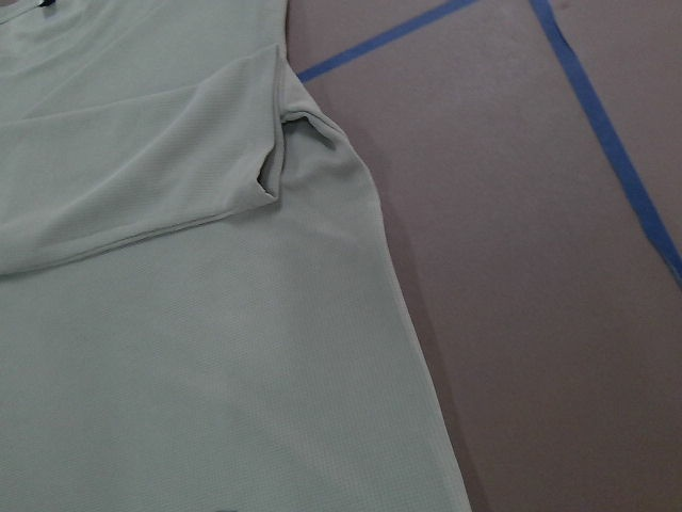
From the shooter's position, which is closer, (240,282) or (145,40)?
(240,282)

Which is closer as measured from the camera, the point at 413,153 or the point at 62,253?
the point at 413,153

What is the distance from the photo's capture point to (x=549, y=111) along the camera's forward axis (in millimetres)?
289

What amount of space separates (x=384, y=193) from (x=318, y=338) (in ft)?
0.33

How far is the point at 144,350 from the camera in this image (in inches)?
13.47

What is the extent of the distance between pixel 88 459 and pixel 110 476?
22 mm

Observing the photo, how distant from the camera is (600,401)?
0.794ft

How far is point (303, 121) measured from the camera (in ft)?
1.13

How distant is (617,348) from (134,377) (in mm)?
298

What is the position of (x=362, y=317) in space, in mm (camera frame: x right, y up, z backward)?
(12, -37, -293)

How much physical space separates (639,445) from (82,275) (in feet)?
1.25

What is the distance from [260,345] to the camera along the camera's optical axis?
312mm

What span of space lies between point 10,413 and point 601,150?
0.44 m

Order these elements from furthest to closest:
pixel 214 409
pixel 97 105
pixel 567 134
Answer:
1. pixel 97 105
2. pixel 214 409
3. pixel 567 134

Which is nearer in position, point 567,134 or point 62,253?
point 567,134

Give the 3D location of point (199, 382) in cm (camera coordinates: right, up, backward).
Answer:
(-9.3, -8.3, -32.1)

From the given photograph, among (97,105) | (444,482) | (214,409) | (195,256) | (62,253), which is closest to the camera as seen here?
(444,482)

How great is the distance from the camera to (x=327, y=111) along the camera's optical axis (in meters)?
0.34

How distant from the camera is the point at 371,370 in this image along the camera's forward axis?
0.28 meters

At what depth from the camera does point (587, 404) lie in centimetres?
24.4

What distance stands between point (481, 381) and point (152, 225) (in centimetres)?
25.2

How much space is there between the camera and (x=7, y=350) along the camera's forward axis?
0.39 m

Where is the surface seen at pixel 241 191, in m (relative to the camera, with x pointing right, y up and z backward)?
(-0.067, 0.042, -0.328)
